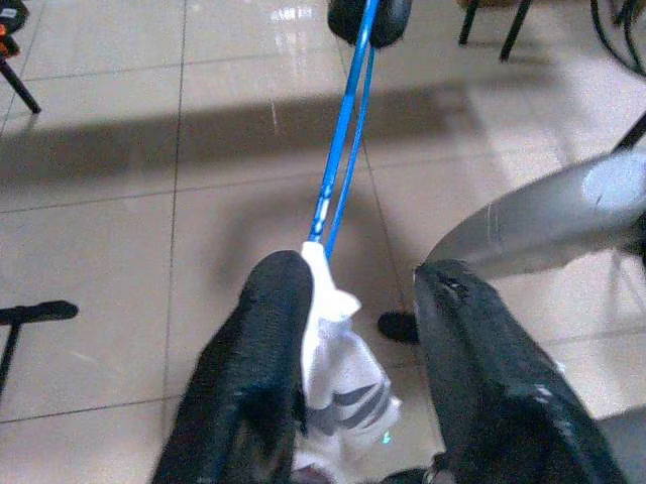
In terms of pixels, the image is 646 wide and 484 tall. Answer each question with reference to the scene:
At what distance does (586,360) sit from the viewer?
3.066 ft

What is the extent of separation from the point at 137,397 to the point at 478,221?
0.803 meters

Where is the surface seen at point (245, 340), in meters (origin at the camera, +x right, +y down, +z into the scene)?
(-0.013, 0.015, 0.065)

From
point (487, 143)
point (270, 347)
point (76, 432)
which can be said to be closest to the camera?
point (270, 347)

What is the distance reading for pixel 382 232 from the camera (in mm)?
1079

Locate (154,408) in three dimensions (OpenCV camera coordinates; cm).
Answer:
(-37.5, 35.7, 88.6)

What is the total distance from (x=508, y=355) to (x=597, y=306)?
1130 millimetres

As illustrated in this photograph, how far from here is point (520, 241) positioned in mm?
476

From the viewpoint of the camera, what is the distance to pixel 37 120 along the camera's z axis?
127.3 centimetres

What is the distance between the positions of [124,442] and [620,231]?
3.118 feet

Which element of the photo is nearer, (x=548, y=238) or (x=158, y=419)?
(x=548, y=238)

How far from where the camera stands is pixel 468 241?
53.6 cm

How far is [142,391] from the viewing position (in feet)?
2.959

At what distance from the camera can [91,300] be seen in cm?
99.0

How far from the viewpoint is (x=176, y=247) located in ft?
3.470

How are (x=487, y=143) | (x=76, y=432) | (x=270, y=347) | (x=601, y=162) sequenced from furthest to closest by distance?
(x=487, y=143)
(x=76, y=432)
(x=601, y=162)
(x=270, y=347)

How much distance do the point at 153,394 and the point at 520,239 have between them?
0.813m

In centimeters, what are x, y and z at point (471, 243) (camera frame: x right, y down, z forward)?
(18.7, -0.1, 53.0)

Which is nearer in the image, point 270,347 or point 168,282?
point 270,347

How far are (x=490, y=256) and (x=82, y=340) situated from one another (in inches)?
35.91

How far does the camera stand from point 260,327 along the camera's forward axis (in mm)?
68

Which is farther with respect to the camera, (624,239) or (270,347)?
(624,239)
